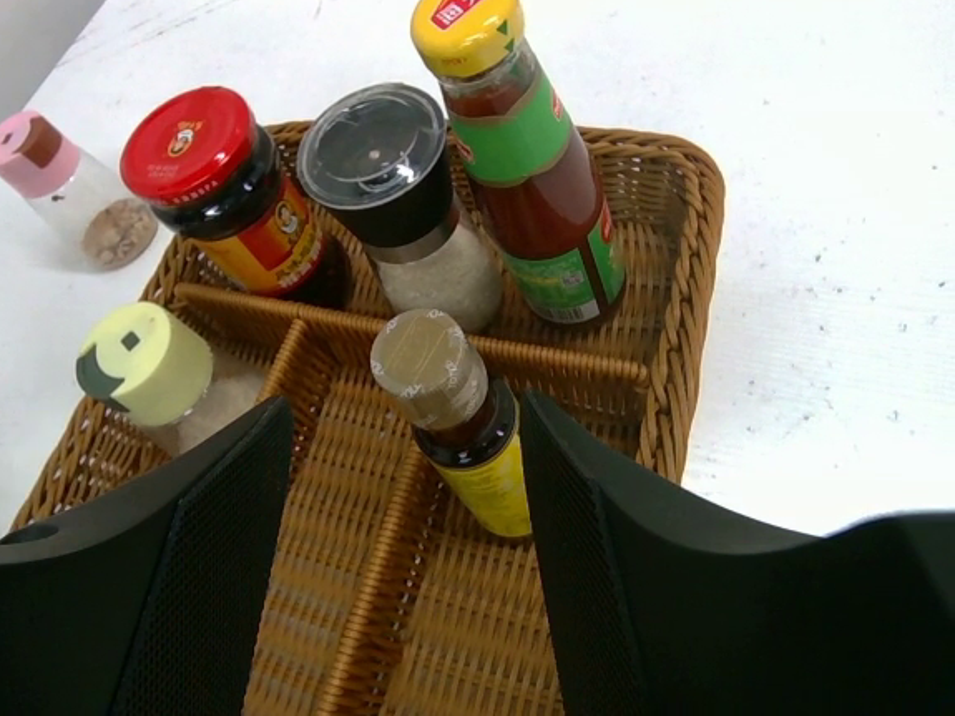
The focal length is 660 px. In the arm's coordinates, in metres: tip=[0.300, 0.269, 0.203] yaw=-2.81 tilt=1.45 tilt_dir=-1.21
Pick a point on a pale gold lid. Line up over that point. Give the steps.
Pale gold lid: at (429, 367)
Where the gripper would land: (538, 572)
Gap right in the picture ≈ -0.001 m
Gap up in the picture ≈ 0.022 m
Picture right, in the arm's axes = (cos(yaw), sin(yaw)) = (cos(-2.81), sin(-2.81)) = (-0.946, -0.326)
Picture up, in the arm's axes = (-sin(yaw), cos(yaw)) = (0.326, -0.946)
Move = gap right × picture right + gap up × picture up = -0.001 × (-0.946, -0.326) + 0.022 × (0.326, -0.946) = (0.008, -0.020) m
New position = tip + move = (0.300, 0.269) + (0.008, -0.020) = (0.308, 0.249) m
Length of the move = √(0.008² + (-0.020)²) = 0.022 m
Lined up to begin with (within 0.02 m)? 0.022 ≥ 0.02, so no
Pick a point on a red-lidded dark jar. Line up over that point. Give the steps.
Red-lidded dark jar: at (200, 160)
Where the gripper would land: (538, 572)
Gap right in the picture ≈ -0.105 m
Gap up in the picture ≈ 0.148 m
Picture right, in the arm's axes = (cos(yaw), sin(yaw)) = (cos(-2.81), sin(-2.81)) = (-0.946, -0.326)
Picture up, in the arm's axes = (-sin(yaw), cos(yaw)) = (0.326, -0.946)
Move = gap right × picture right + gap up × picture up = -0.105 × (-0.946, -0.326) + 0.148 × (0.326, -0.946) = (0.148, -0.106) m
New position = tip + move = (0.300, 0.269) + (0.148, -0.106) = (0.448, 0.163) m
Length of the move = √(0.148² + (-0.106)²) = 0.182 m
Lined up to begin with (within 0.02 m)? 0.182 ≥ 0.02, so no
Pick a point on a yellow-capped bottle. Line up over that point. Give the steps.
Yellow-capped bottle: at (462, 412)
Where the gripper would land: (538, 572)
Gap right in the picture ≈ 0.004 m
Gap up in the picture ≈ 0.017 m
Picture right, in the arm's axes = (cos(yaw), sin(yaw)) = (cos(-2.81), sin(-2.81)) = (-0.946, -0.326)
Picture up, in the arm's axes = (-sin(yaw), cos(yaw)) = (0.326, -0.946)
Move = gap right × picture right + gap up × picture up = 0.004 × (-0.946, -0.326) + 0.017 × (0.326, -0.946) = (0.002, -0.017) m
New position = tip + move = (0.300, 0.269) + (0.002, -0.017) = (0.302, 0.252) m
Length of the move = √(0.002² + (-0.017)²) = 0.017 m
Lined up to begin with (within 0.02 m)? 0.017 < 0.02, so yes
